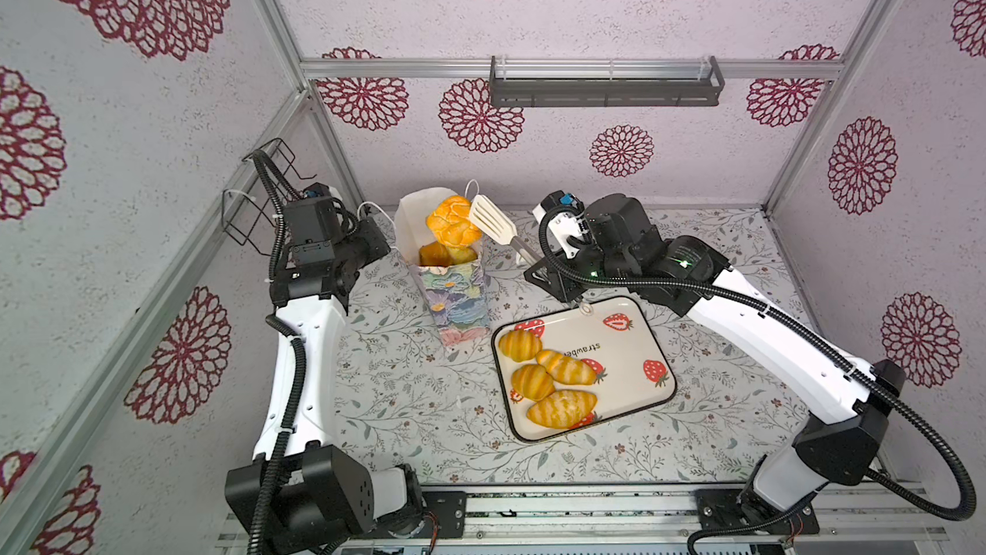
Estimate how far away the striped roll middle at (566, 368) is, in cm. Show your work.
Edges: (535, 357), (596, 379)
Real span: about 13.5 cm
Apparent span = sqrt((596 - 535)^2 + (379 - 357)^2) = 65 px
Focal length: about 430 px
Distance = focal length * real span / apparent span = 430 * 13.5 / 65 = 89.3 cm
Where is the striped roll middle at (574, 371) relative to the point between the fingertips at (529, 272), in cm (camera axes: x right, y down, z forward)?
8.2, 21.5, 21.5
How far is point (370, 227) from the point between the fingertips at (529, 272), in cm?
26.2
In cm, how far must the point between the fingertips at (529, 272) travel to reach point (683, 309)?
26.5
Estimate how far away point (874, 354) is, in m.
0.906
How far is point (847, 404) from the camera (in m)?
0.417
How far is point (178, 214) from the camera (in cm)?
65.8
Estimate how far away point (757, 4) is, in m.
0.867
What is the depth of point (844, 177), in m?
0.993
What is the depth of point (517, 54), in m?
0.938
